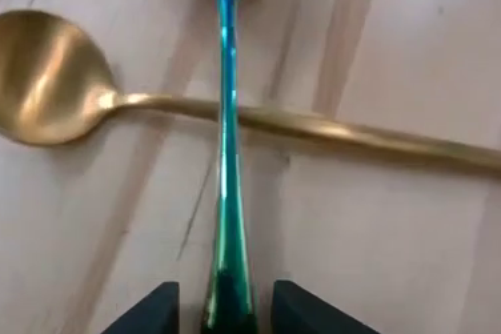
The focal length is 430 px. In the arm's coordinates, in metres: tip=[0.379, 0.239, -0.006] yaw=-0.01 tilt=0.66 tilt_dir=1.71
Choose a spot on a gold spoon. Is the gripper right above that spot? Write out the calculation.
Gold spoon: pixel (204, 111)
Going straight down, the gripper lands at: (233, 303)
Offset right in the picture ~ -0.007 m
Offset up in the picture ~ 0.054 m
Picture right, in the arm's axes = (cos(yaw), sin(yaw)) = (cos(-0.01), sin(-0.01)) = (1.000, -0.010)
Picture up, in the arm's axes = (-sin(yaw), cos(yaw)) = (0.010, 1.000)
Move = offset right * picture right + offset up * picture up = -0.007 * (1.000, -0.010) + 0.054 * (0.010, 1.000) = (-0.006, 0.054) m
Target = tip + move = (0.379, 0.239) + (-0.006, 0.054) = (0.373, 0.293) m
Length of the move = sqrt((-0.006)**2 + 0.054**2) = 0.054 m
Lined up (within 0.02 m)? 0.054 >= 0.02, so no
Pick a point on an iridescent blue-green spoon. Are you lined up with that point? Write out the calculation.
Iridescent blue-green spoon: pixel (225, 237)
Going straight down, the gripper lands at: (233, 303)
Offset right in the picture ~ -0.001 m
Offset up in the picture ~ 0.015 m
Picture right, in the arm's axes = (cos(yaw), sin(yaw)) = (cos(-0.01), sin(-0.01)) = (1.000, -0.010)
Picture up, in the arm's axes = (-sin(yaw), cos(yaw)) = (0.010, 1.000)
Move = offset right * picture right + offset up * picture up = -0.001 * (1.000, -0.010) + 0.015 * (0.010, 1.000) = (-0.001, 0.015) m
Target = tip + move = (0.379, 0.239) + (-0.001, 0.015) = (0.378, 0.254) m
Length of the move = sqrt((-0.001)**2 + 0.015**2) = 0.015 m
Lined up (within 0.02 m)? 0.015 < 0.02, so yes
